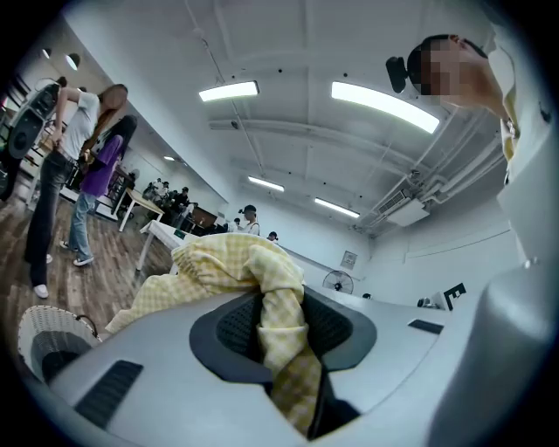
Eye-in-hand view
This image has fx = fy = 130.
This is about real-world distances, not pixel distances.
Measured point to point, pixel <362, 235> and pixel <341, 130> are 4.31 m apart.
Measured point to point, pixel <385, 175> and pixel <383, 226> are 2.34 m apart.
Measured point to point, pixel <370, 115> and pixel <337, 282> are 4.27 m apart.
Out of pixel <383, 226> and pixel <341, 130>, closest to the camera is pixel <341, 130>.
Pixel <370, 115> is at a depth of 1.80 m.
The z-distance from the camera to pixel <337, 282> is 3.63 m.
